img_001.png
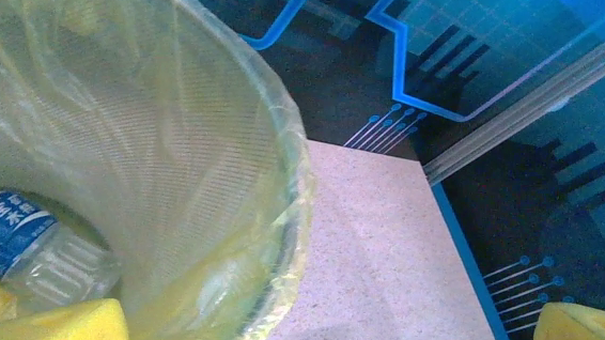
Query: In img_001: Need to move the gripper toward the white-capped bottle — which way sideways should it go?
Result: left
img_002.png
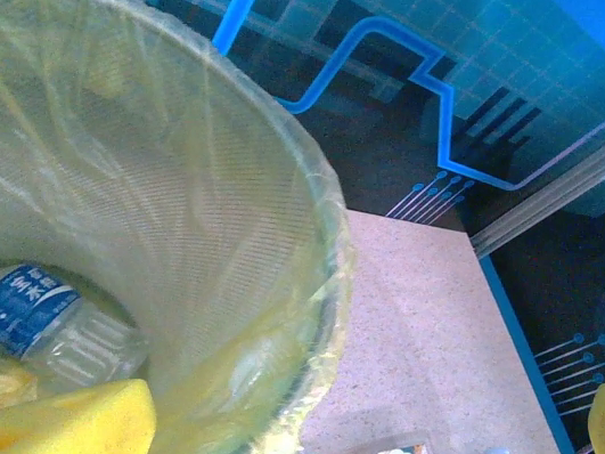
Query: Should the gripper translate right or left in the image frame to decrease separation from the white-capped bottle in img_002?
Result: left
